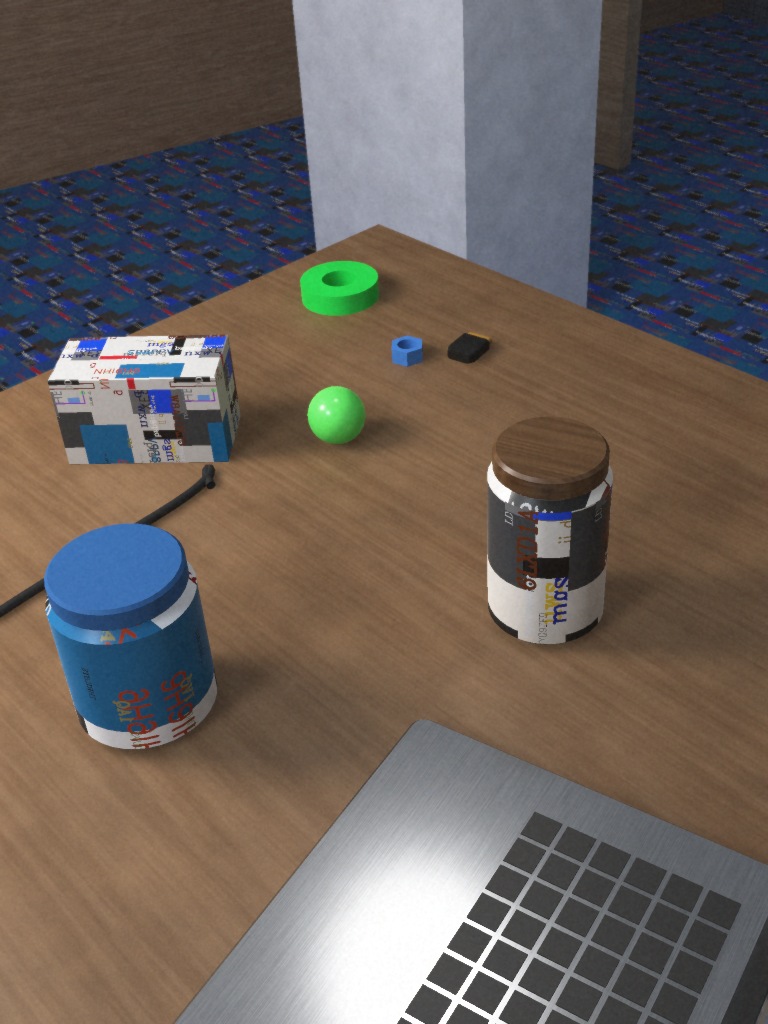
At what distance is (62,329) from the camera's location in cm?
260.2

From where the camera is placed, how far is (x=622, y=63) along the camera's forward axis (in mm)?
2948

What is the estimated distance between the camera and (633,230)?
283.0 cm

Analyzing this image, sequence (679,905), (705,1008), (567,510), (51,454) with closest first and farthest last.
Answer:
(705,1008) → (679,905) → (567,510) → (51,454)

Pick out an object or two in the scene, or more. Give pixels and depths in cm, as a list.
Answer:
- ball (336, 415): 90.9 cm
- jar (548, 529): 69.0 cm

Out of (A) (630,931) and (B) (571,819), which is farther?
(B) (571,819)

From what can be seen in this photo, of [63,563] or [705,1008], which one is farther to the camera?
[63,563]

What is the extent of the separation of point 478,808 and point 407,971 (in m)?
0.101

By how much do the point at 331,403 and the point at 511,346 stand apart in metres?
0.208

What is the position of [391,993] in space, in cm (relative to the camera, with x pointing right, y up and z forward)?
(0.3, -22.2, 56.0)

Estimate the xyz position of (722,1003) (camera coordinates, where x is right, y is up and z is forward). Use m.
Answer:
(0.153, -0.222, 0.548)

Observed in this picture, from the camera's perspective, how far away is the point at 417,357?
3.363 feet

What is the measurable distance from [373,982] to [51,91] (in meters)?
3.045

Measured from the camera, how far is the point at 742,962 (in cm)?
56.3

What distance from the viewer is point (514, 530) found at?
0.700 m

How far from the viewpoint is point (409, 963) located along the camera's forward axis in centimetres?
57.2

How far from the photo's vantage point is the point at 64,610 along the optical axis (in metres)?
0.644

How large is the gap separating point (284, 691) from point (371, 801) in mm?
110
